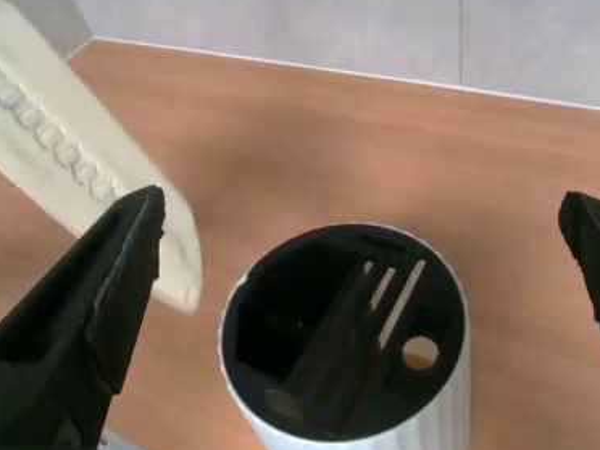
The desk at x=539, y=139 — depth in centimetres? No need to be exact.

About 66 centimeters.

Ranking the spot at x=594, y=102 and the holder at x=354, y=429 by distance from the camera, which comes out farther?

The spot at x=594, y=102.

Please report the distance between the lens and the spot at x=529, y=73. Give it in centimetres. No need to be exact.

About 65 centimeters.

Estimate the camera's range to the spot at x=516, y=254. Give it in centimetres. No need to be exact.

About 56 centimeters.

Estimate depth: the spot at x=255, y=187. Give it in centimetres. No need to be exact.

About 75 centimeters.

